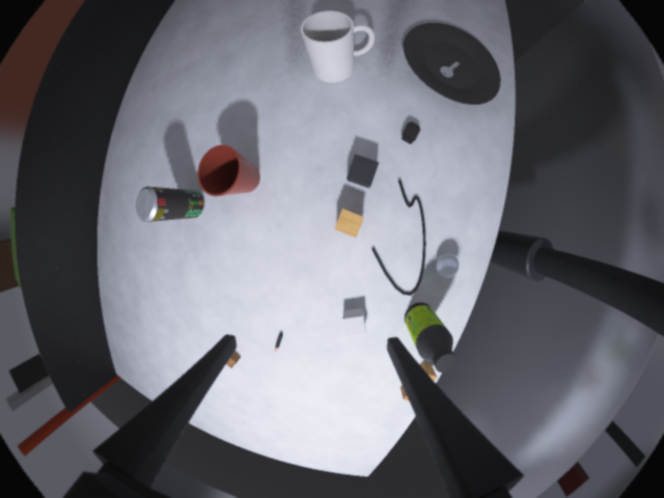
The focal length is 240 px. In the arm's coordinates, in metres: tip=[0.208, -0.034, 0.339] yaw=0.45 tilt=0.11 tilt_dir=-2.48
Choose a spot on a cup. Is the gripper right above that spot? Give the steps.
Cup: at (225, 172)
Going straight down, the gripper lands at: (337, 257)
Offset right in the picture ~ -0.182 m
Offset up in the picture ~ 0.145 m
Picture right, in the arm's axes = (cos(yaw), sin(yaw)) = (cos(0.45), sin(0.45)) = (0.900, 0.435)
Picture up, in the arm's axes = (-sin(yaw), cos(yaw)) = (-0.435, 0.900)
Move = offset right * picture right + offset up * picture up = -0.182 * (0.900, 0.435) + 0.145 * (-0.435, 0.900) = (-0.227, 0.051) m
Goal = tip + move = (0.208, -0.034) + (-0.227, 0.051) = (-0.019, 0.017) m
Length of the move = sqrt((-0.227)**2 + 0.051**2) = 0.233 m
Lined up (within 0.02 m)? 0.233 >= 0.02, so no
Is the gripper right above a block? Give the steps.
Block: at (349, 223)
Going straight down, the gripper lands at: (337, 257)
Offset right in the picture ~ 0.019 m
Offset up in the picture ~ 0.058 m
Picture right, in the arm's axes = (cos(yaw), sin(yaw)) = (cos(0.45), sin(0.45)) = (0.900, 0.435)
Picture up, in the arm's axes = (-sin(yaw), cos(yaw)) = (-0.435, 0.900)
Move = offset right * picture right + offset up * picture up = 0.019 * (0.900, 0.435) + 0.058 * (-0.435, 0.900) = (-0.008, 0.060) m
Goal = tip + move = (0.208, -0.034) + (-0.008, 0.060) = (0.200, 0.026) m
Length of the move = sqrt((-0.008)**2 + 0.060**2) = 0.061 m
Lined up (within 0.02 m)? 0.061 >= 0.02, so no
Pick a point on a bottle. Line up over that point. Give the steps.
Bottle: at (431, 336)
Going straight down, the gripper lands at: (337, 257)
Offset right in the picture ~ 0.134 m
Offset up in the picture ~ -0.084 m
Picture right, in the arm's axes = (cos(yaw), sin(yaw)) = (cos(0.45), sin(0.45)) = (0.900, 0.435)
Picture up, in the arm's axes = (-sin(yaw), cos(yaw)) = (-0.435, 0.900)
Move = offset right * picture right + offset up * picture up = 0.134 * (0.900, 0.435) + (-0.084) * (-0.435, 0.900) = (0.157, -0.017) m
Goal = tip + move = (0.208, -0.034) + (0.157, -0.017) = (0.365, -0.051) m
Length of the move = sqrt(0.157**2 + (-0.017)**2) = 0.158 m
Already lined up (within 0.02 m)? 0.158 >= 0.02, so no
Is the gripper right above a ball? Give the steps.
Ball: at (447, 265)
Going straight down, the gripper lands at: (337, 257)
Offset right in the picture ~ 0.175 m
Offset up in the picture ~ -0.001 m
Picture right, in the arm's axes = (cos(yaw), sin(yaw)) = (cos(0.45), sin(0.45)) = (0.900, 0.435)
Picture up, in the arm's axes = (-sin(yaw), cos(yaw)) = (-0.435, 0.900)
Move = offset right * picture right + offset up * picture up = 0.175 * (0.900, 0.435) + (-0.001) * (-0.435, 0.900) = (0.158, 0.075) m
Goal = tip + move = (0.208, -0.034) + (0.158, 0.075) = (0.366, 0.041) m
Length of the move = sqrt(0.158**2 + 0.075**2) = 0.175 m
Lined up (within 0.02 m)? 0.175 >= 0.02, so no
